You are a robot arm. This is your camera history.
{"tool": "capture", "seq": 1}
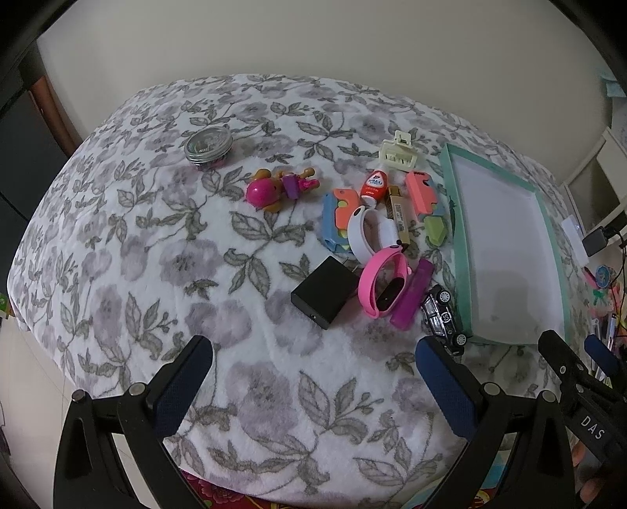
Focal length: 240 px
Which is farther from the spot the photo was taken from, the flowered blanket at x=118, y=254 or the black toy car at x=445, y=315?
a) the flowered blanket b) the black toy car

a

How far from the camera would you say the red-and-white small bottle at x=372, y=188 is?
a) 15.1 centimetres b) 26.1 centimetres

b

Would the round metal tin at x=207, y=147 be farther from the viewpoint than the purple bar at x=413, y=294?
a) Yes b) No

a

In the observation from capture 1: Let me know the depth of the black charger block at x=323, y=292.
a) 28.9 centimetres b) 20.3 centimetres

b

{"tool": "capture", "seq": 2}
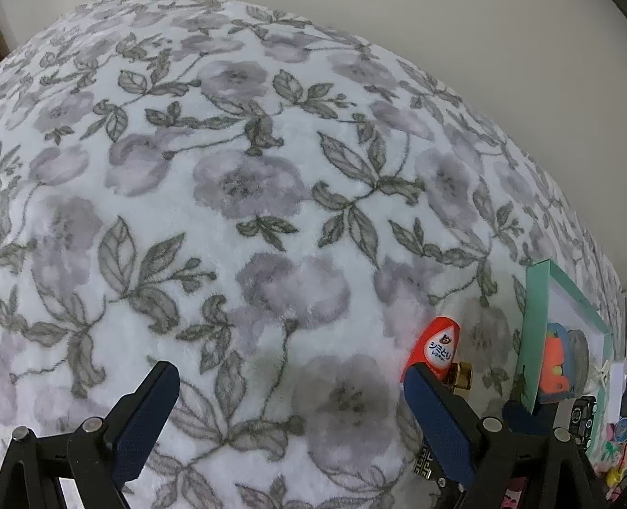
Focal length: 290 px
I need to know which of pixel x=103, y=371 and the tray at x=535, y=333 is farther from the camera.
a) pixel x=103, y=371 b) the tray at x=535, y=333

b

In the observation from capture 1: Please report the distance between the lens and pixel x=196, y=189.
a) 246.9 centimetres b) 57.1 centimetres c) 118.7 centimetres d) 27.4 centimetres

d

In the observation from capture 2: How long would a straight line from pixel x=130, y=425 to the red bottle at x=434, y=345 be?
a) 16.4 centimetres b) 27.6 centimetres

a

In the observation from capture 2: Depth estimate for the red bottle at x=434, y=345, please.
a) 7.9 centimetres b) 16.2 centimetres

b

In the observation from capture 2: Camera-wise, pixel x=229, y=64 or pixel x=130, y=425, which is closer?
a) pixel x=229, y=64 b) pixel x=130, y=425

b

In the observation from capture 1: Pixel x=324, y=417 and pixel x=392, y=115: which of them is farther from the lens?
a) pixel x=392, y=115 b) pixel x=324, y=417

a

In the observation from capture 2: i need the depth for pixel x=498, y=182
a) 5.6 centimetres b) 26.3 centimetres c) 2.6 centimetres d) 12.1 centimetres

b

